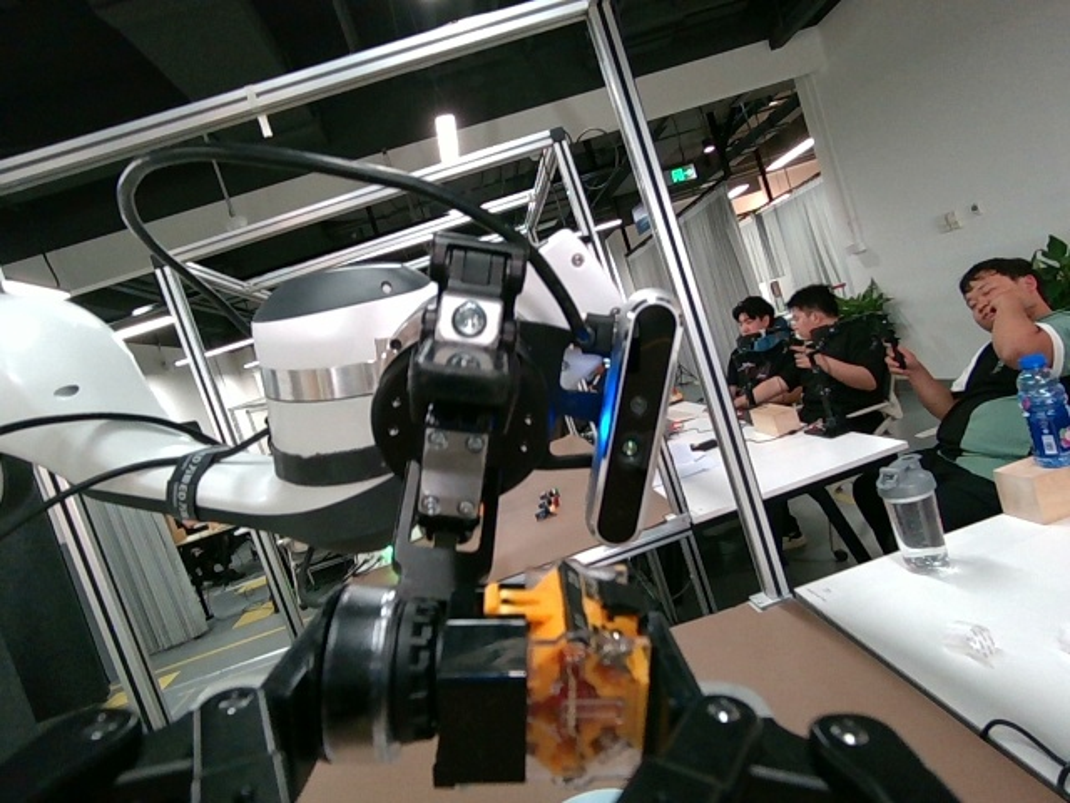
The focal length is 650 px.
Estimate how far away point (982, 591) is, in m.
1.058
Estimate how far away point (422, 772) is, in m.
1.056
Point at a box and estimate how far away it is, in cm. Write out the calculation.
Position in the image: (1034, 492)
Endpoints: (1031, 457), (1031, 521)
Apparent size = 521 - 457 = 64 px
Real size ≈ 12.4 cm
Depth = focal length * real size / apparent size = 650 * 12.4 / 64 = 125.9 cm
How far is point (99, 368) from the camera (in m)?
0.455
